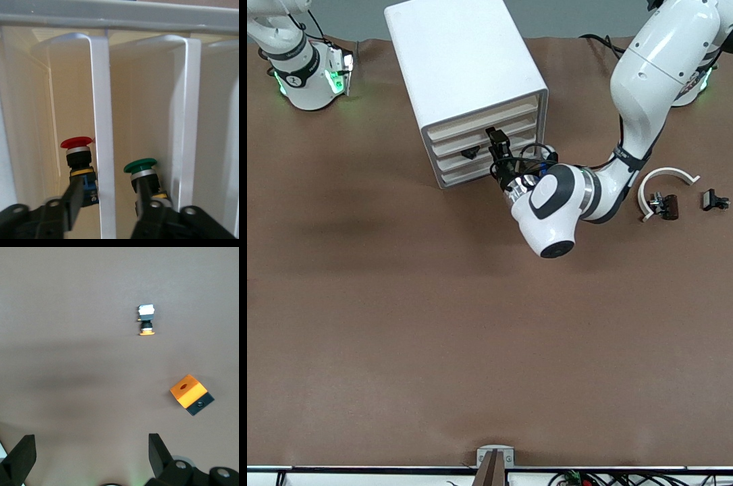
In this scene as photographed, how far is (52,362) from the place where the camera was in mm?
551

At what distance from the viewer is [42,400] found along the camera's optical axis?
0.58 metres

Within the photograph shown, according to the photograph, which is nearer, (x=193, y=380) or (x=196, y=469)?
(x=196, y=469)

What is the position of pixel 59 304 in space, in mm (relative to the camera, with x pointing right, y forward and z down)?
(-162, 509, -168)

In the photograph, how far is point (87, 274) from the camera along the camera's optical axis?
1.608 ft

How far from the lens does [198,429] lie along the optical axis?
24.13 inches

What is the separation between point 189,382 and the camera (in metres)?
0.53

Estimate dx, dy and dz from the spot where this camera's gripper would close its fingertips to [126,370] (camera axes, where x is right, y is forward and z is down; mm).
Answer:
(42, 397, -48)

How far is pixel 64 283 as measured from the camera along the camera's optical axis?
494 mm

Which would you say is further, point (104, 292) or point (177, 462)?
point (104, 292)

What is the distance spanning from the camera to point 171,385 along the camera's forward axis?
0.57 m

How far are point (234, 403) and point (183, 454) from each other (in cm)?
22.5

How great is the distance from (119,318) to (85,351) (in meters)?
0.13

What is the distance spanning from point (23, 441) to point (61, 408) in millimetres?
475

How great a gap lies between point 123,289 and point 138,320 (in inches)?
3.57

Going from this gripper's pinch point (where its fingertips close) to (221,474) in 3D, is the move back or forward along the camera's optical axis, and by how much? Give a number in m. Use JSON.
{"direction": "back", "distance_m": 0.065}

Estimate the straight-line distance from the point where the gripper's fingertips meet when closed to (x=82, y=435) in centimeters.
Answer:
49.1

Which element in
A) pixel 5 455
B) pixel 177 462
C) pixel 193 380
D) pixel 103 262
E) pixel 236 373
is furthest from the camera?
pixel 5 455

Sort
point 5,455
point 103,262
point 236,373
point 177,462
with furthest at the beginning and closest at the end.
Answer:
point 5,455 → point 236,373 → point 103,262 → point 177,462

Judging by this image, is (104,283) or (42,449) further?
(42,449)

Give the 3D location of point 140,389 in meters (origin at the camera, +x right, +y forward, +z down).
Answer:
(0.060, 0.575, 0.067)

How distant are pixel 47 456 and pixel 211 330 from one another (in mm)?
647

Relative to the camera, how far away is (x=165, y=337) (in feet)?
1.76

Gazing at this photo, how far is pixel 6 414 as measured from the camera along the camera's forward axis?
1.945ft

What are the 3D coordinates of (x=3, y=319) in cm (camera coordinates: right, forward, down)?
(-32.6, 51.6, -13.3)

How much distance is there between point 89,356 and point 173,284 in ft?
0.95

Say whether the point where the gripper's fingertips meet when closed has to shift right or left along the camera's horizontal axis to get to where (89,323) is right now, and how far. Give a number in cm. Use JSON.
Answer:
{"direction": "left", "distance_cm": 5.8}
